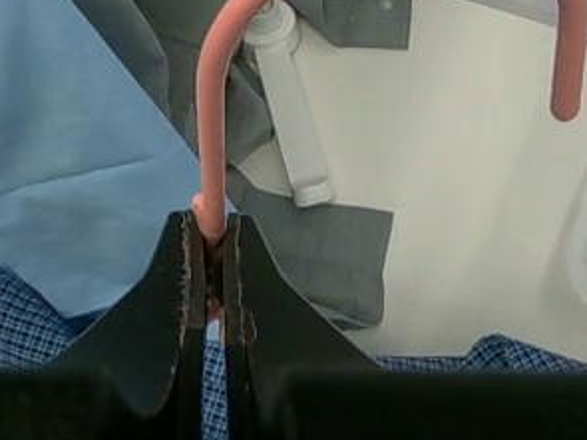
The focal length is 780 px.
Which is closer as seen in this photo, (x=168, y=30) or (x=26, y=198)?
(x=26, y=198)

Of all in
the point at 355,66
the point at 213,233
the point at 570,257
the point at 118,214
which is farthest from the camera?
the point at 355,66

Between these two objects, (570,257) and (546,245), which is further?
(546,245)

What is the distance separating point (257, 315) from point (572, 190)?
0.557 meters

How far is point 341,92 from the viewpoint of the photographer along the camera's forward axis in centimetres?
66.0

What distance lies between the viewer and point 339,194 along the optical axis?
61.4 cm

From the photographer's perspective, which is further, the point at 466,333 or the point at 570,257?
the point at 466,333

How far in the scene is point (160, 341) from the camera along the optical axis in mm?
87

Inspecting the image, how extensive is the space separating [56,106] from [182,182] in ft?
0.225

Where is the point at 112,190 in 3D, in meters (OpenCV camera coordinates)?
(-0.089, -0.015, 0.377)

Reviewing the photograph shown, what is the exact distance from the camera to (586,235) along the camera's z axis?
1.567ft

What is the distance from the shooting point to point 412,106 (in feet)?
2.134

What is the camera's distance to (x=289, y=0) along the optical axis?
2.221 feet

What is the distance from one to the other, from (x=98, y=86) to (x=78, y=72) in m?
0.010

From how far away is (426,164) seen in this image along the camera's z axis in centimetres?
62.4

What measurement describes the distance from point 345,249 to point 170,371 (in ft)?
1.678

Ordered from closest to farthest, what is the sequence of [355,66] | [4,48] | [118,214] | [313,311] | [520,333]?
[313,311] < [4,48] < [118,214] < [520,333] < [355,66]

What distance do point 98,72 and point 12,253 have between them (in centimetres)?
17.5

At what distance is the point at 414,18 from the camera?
2.276 ft

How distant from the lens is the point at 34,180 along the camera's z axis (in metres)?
0.390

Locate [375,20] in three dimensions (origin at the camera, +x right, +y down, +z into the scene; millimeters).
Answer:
(72, -177, 687)

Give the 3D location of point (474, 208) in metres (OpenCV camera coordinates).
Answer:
(0.135, -0.010, 0.604)

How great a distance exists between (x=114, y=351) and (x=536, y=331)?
51.2 centimetres
